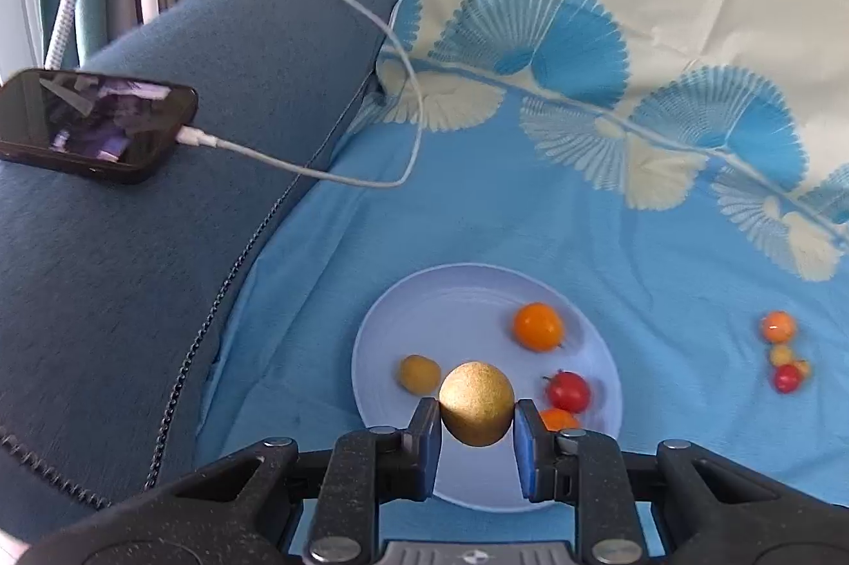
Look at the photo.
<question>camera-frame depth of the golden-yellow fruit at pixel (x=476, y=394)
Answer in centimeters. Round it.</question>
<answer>14 cm</answer>
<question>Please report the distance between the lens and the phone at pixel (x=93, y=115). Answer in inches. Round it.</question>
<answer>7 in</answer>
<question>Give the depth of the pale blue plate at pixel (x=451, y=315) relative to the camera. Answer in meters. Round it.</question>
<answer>0.36 m</answer>
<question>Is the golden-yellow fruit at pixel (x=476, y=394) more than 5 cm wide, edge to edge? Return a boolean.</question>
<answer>false</answer>
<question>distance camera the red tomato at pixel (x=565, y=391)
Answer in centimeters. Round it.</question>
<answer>33 cm</answer>
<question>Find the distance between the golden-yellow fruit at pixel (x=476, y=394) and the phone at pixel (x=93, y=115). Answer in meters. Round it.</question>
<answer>0.25 m</answer>
